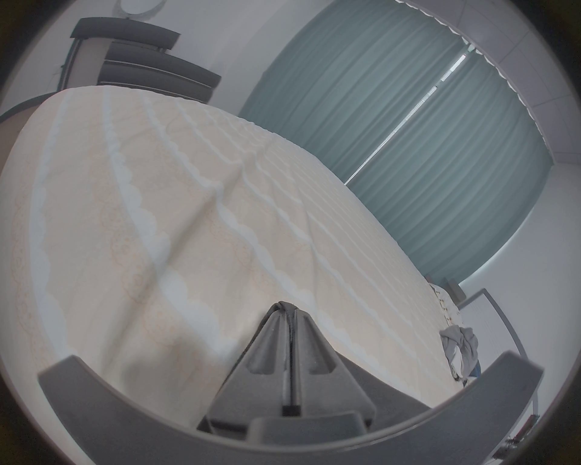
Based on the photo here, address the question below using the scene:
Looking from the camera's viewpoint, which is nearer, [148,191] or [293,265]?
[148,191]

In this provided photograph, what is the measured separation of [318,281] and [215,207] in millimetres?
130

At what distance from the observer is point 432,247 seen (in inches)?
48.82

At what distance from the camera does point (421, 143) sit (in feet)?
3.375

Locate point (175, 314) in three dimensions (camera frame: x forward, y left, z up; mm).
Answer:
(67, 61, -44)

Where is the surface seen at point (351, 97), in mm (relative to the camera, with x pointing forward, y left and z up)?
(1161, -603, 1318)

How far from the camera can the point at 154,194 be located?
0.330 ft

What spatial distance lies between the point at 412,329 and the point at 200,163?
48.6 cm

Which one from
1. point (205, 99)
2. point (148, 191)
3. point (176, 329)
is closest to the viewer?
point (176, 329)

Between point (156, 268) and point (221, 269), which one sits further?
point (221, 269)

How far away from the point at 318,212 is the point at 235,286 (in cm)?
24.3

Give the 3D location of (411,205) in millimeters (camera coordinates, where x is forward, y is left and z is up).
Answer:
(1242, -1162, 259)

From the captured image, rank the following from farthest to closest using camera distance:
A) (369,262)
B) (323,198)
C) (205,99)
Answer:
(205,99) > (323,198) > (369,262)

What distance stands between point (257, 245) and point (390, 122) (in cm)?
169.9

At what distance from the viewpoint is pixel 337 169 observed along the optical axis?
1457 mm

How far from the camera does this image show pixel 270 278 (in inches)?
4.99

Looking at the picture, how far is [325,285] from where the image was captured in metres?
0.169

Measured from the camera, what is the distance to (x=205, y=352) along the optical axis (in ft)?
0.210

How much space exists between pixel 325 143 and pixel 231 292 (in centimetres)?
167.5

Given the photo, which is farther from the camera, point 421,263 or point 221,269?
point 421,263

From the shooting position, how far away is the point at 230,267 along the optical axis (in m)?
0.110

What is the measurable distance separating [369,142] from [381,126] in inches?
7.83

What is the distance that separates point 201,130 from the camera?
0.219 metres
